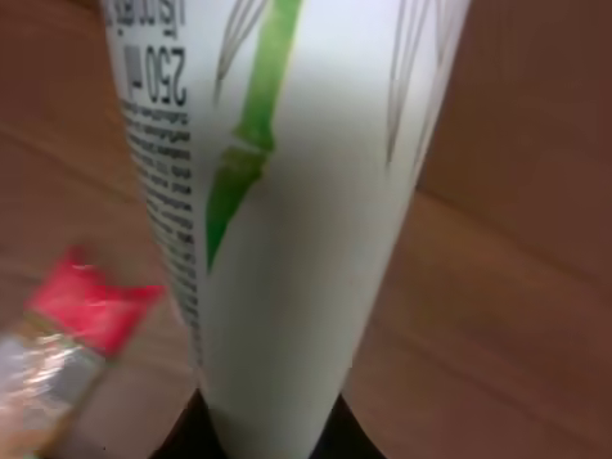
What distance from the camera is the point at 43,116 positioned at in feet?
1.308

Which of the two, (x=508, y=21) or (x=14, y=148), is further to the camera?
(x=14, y=148)

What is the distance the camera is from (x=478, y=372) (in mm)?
420

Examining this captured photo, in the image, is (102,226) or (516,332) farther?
(516,332)

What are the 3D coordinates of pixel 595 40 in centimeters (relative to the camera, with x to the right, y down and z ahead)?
(19.6, -12.8, 30.0)

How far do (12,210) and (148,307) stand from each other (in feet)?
0.526

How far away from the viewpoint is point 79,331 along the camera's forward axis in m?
0.318

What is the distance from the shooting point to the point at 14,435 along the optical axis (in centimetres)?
27.8

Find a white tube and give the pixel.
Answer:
(283, 190)

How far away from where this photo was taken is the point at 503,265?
1.461 ft

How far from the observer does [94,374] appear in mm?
322

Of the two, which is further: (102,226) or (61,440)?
(102,226)

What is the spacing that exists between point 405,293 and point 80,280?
305mm

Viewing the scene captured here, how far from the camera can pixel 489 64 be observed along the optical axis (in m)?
0.344

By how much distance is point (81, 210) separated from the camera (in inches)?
14.91

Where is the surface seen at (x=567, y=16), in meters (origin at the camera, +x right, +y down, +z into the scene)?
(0.174, -0.142, 0.293)

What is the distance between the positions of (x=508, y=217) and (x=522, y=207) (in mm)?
17

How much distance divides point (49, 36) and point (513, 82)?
465 millimetres
